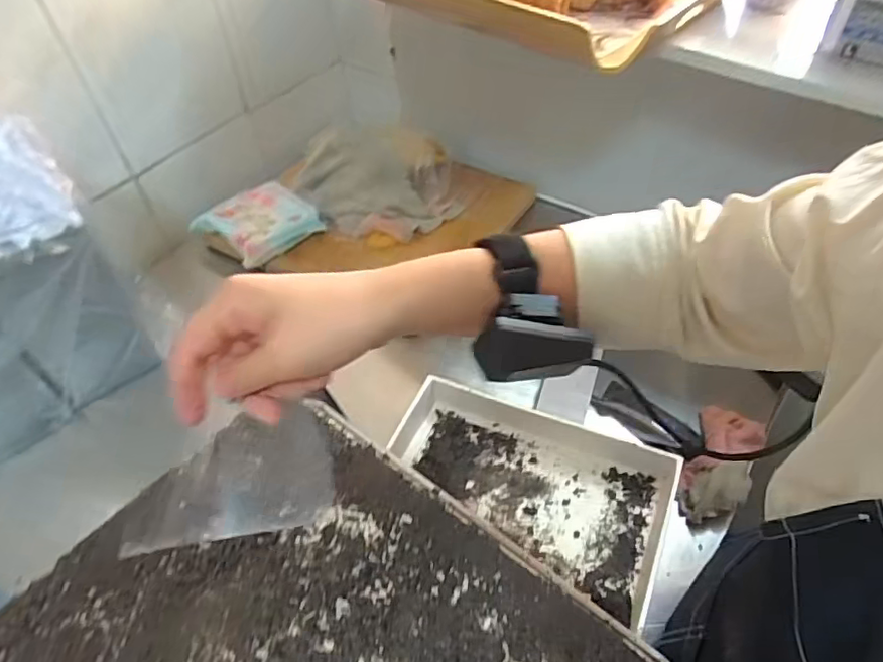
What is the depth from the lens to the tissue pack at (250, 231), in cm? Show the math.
Opposite edges: (191, 229), (325, 227)
Actual size across the line of sight ≈ 18.1 cm
Size in pixels = √((325 − 191)² + (229 − 227)²) = 134 px
Focal length ≈ 580 px
Depth = focal length × actual size / size in pixels = 580 × 18.1 / 134 = 78.3 cm
